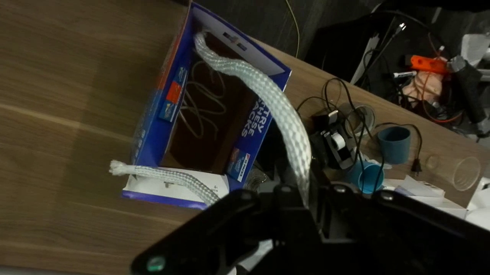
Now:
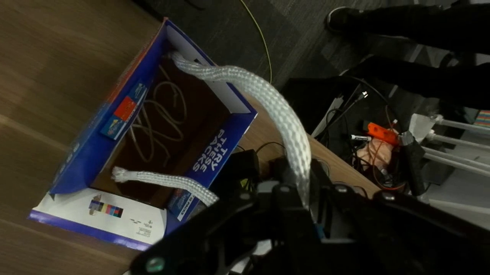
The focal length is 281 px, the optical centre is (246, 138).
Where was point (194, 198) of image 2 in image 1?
[249, 160]
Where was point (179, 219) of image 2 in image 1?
[239, 180]
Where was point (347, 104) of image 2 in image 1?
[384, 41]
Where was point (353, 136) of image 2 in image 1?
[395, 75]
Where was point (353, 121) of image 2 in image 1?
[393, 58]
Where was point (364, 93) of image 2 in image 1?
[402, 25]
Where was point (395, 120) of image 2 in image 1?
[441, 47]
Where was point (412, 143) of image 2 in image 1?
[464, 67]
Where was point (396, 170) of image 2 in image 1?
[449, 100]
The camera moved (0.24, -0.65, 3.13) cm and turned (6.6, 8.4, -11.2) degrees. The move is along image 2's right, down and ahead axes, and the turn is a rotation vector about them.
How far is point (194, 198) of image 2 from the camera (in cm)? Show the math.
Same point in image 1: (249, 160)
Lens distortion: small
Corrected for the turn = (249, 160) rotated by (-6.6, -8.4, 11.2) degrees = (200, 189)
Shift in y = 189 − 198 = -9 px, too small to triangulate
Depth ≈ 38.6 cm
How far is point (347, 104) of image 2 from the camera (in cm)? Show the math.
Same point in image 1: (384, 41)
Lens distortion: small
Corrected for the turn = (384, 41) rotated by (-6.6, -8.4, 11.2) degrees = (345, 103)
Shift in x = 345 − 347 = -2 px, too small to triangulate
Depth ≈ 100.2 cm
